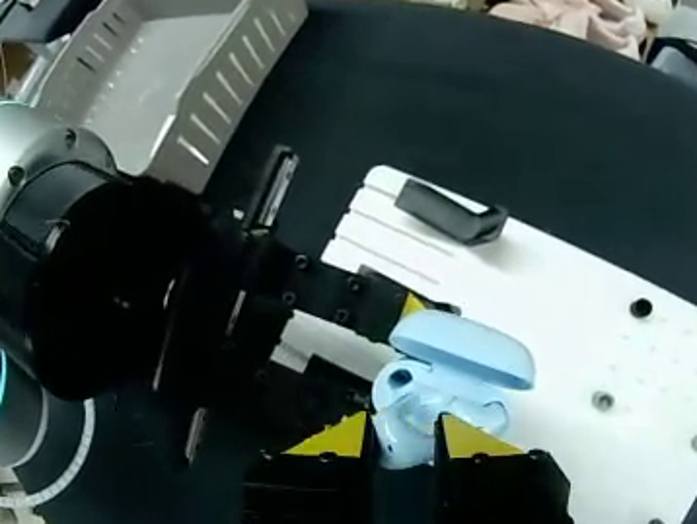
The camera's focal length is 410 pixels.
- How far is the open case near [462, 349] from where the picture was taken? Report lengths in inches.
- 4.6 in
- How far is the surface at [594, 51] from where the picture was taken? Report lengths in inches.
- 10.2 in
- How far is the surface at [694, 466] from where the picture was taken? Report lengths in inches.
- 6.4 in
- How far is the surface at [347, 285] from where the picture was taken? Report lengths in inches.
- 5.7 in
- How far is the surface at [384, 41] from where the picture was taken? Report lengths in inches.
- 12.8 in
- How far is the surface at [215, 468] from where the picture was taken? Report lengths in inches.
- 10.8 in
